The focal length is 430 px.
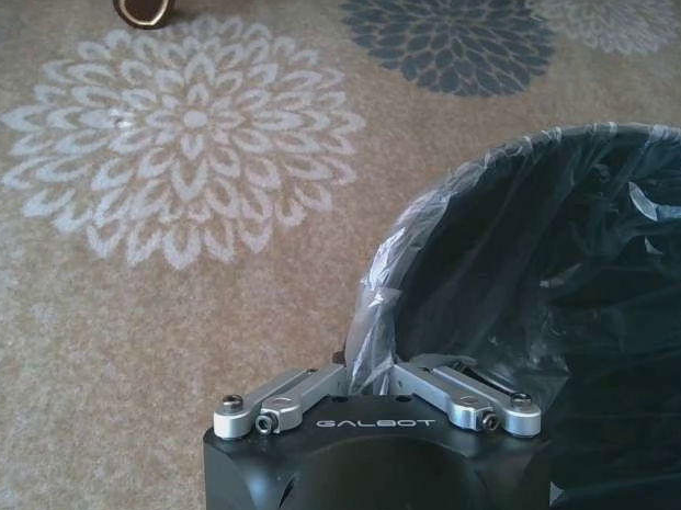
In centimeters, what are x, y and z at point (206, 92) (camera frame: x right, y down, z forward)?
(-18.6, -22.6, 60.1)

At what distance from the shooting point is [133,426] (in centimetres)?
39.1

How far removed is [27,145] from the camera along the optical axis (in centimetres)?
52.3

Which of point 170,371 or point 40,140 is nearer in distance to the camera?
point 170,371

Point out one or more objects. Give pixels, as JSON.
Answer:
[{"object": "black bin", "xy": [557, 309]}]

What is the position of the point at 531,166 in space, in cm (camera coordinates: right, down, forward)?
(8.5, -3.9, 19.1)

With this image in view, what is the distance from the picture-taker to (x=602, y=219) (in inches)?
8.69

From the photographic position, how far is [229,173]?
540 mm

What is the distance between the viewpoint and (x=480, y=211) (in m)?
0.195

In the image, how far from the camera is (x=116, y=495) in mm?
364

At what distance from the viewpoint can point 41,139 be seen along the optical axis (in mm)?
529

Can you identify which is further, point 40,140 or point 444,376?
point 40,140

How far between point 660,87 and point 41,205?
37.35 inches

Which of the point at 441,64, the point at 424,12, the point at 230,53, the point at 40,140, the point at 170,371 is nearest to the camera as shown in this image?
the point at 170,371

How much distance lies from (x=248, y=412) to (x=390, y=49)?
69.1 centimetres

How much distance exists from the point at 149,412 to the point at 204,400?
50mm

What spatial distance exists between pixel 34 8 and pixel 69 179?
1.091ft

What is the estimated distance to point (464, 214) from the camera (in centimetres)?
19.1
